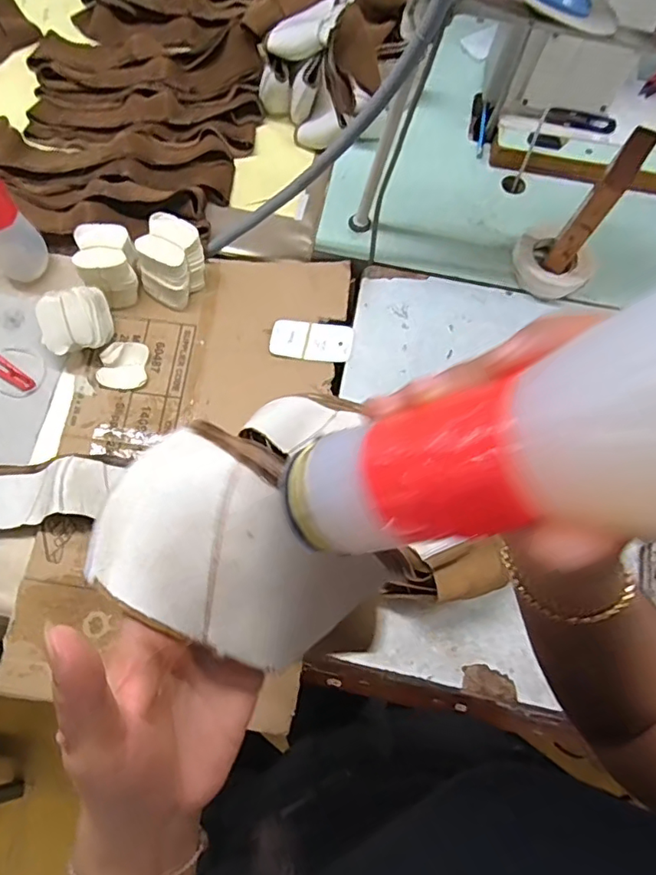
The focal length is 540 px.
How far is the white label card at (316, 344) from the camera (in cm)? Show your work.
Edge pixels: (269, 338), (351, 346)
Real size ≈ 10.8 cm
Size in pixels = sqrt((351 - 269)^2 + (346 - 338)^2) = 82 px
Distance from the camera = focal length * real size / size in pixels = 540 * 10.8 / 82 = 71.1 cm
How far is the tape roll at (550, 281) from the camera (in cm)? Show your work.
Edge pixels: (511, 263), (593, 263)
Real size ≈ 10.6 cm
Size in pixels = 593 - 511 = 82 px
Distance from the camera = focal length * real size / size in pixels = 540 * 10.6 / 82 = 69.8 cm
